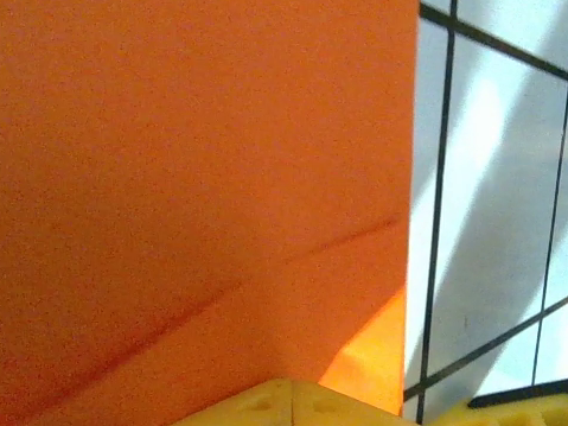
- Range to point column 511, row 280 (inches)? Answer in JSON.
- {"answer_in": 6.9}
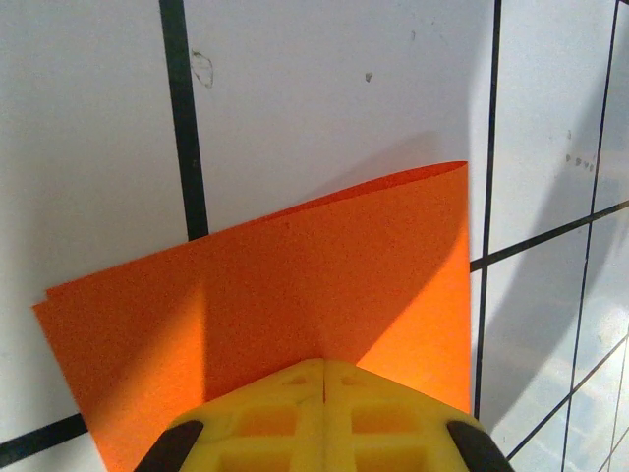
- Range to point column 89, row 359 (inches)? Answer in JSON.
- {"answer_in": 2.4}
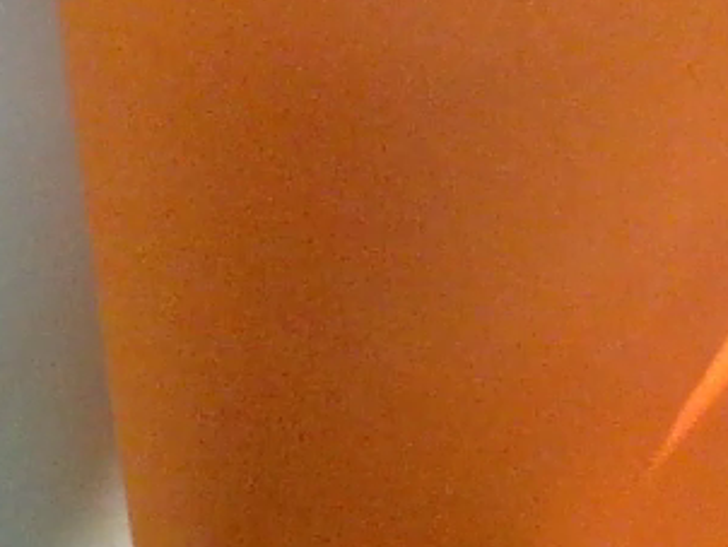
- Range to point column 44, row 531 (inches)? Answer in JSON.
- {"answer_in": 2.9}
